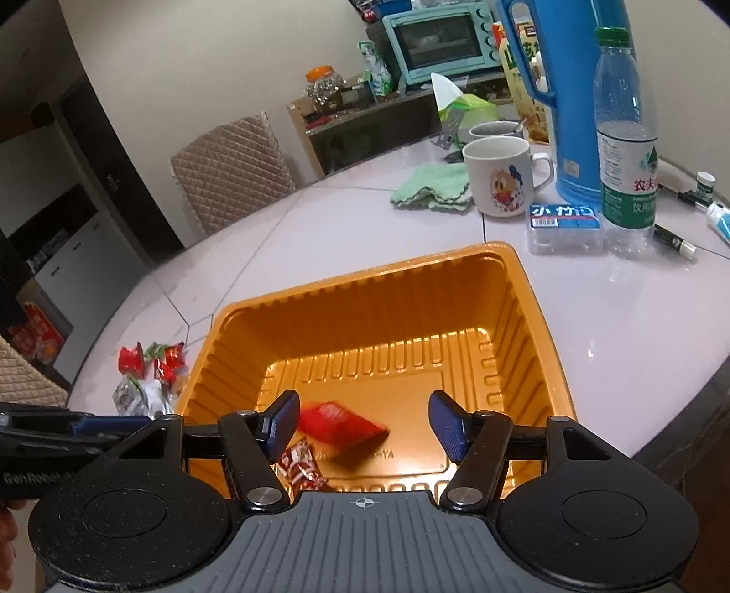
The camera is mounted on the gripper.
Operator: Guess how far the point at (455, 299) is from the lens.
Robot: Roughly 27.1 cm.
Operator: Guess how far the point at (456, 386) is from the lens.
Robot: Roughly 25.0 cm.
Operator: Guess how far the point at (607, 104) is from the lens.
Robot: Roughly 19.4 cm.
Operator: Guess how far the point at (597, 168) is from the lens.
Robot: Roughly 30.1 cm.
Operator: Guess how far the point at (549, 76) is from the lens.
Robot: Roughly 27.5 cm.
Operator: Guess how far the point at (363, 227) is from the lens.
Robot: Roughly 48.0 cm.
